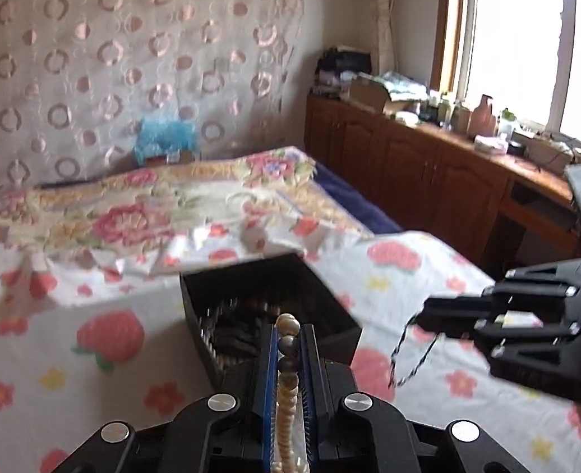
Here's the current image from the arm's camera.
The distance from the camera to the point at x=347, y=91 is 200 centimetres.
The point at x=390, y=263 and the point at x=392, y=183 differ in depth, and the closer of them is the point at x=390, y=263.
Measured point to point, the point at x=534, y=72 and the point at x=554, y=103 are 23 centimetres apart.
